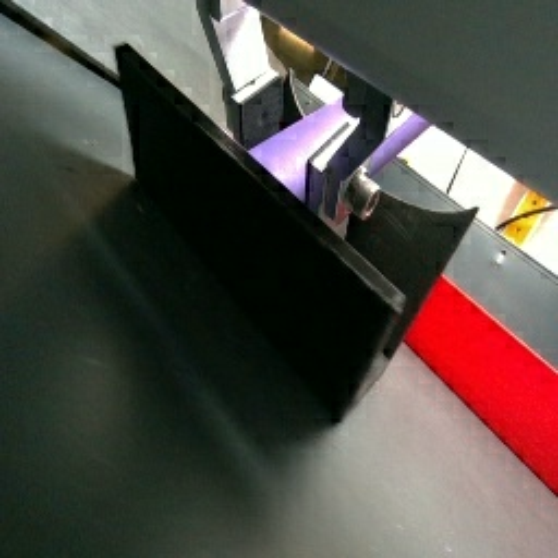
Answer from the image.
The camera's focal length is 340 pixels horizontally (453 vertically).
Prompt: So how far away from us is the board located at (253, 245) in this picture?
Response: 4.1 in

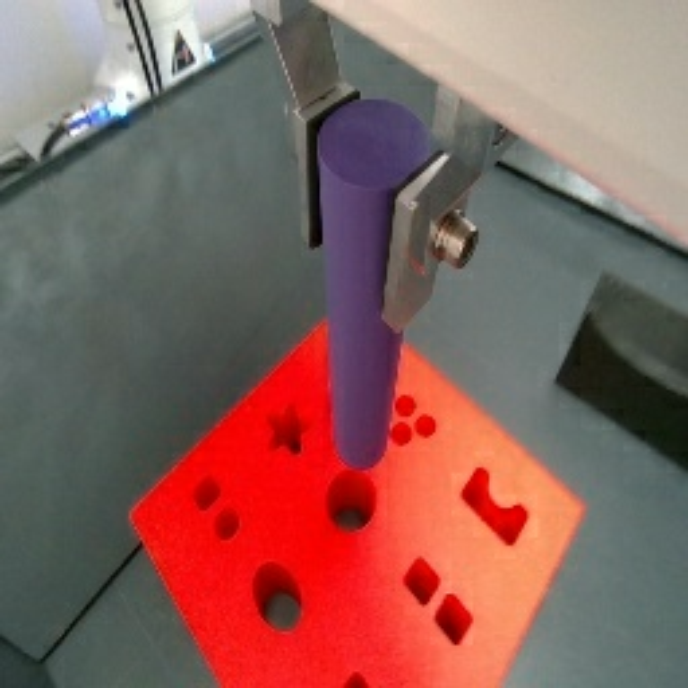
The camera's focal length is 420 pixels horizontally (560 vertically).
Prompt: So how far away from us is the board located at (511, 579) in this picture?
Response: 10.7 in

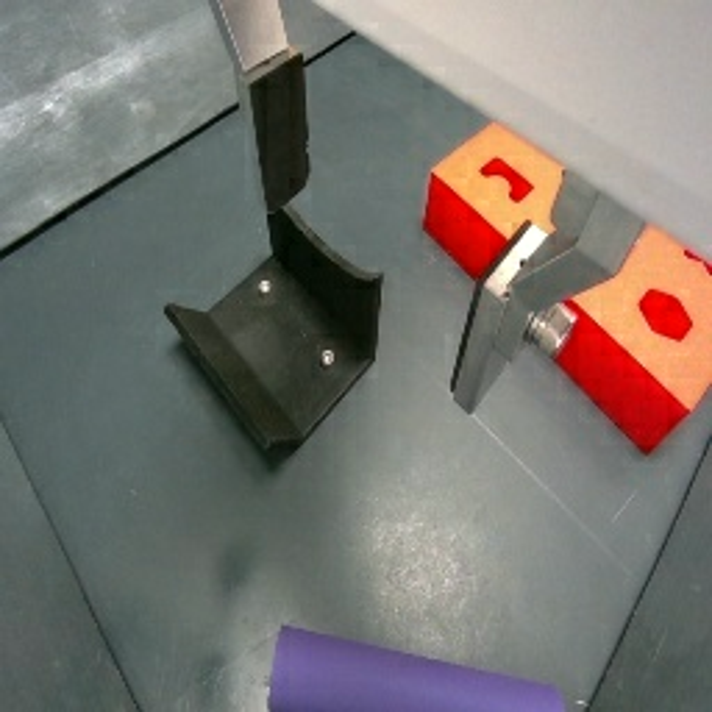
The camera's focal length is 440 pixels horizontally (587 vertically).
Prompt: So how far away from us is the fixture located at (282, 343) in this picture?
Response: 13.4 in

